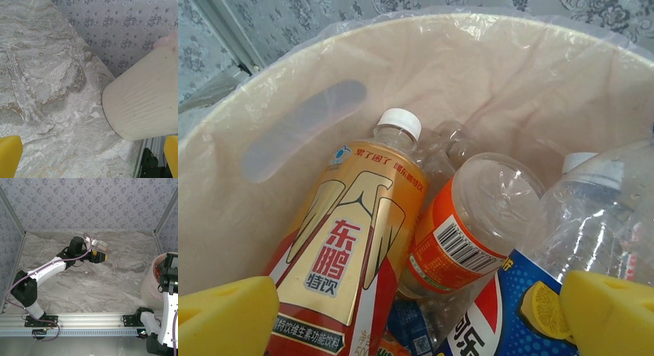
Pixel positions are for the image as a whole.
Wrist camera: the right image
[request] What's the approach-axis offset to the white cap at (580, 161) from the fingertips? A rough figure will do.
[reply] 8 centimetres.
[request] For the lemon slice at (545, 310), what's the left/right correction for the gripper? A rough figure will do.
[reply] Right by 4 centimetres.
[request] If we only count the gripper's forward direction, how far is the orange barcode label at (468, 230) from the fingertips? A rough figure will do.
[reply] 5 centimetres.
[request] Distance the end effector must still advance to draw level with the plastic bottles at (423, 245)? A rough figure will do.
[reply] 6 centimetres.
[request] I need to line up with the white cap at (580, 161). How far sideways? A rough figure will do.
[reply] Right by 9 centimetres.
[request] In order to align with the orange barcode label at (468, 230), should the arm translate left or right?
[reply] Right.
